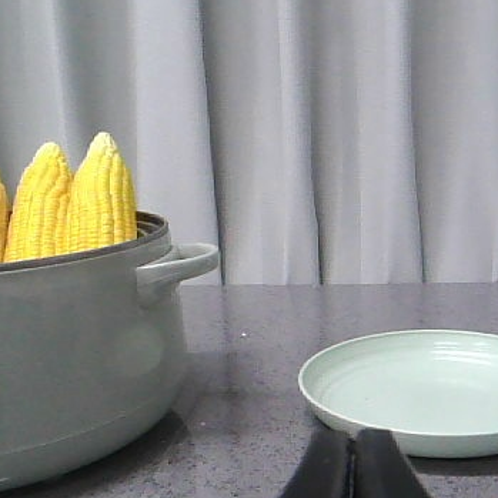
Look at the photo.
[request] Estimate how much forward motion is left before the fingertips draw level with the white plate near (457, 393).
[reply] 36.0 centimetres.
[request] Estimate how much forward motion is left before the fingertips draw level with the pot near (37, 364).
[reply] 23.9 centimetres.
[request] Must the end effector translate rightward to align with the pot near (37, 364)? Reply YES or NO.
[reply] NO.
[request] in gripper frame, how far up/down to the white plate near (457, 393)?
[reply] Down 17.5 centimetres.
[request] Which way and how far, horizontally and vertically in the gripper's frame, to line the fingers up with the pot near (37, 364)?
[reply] Left 16.4 centimetres and down 9.2 centimetres.
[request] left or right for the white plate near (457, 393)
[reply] Right.
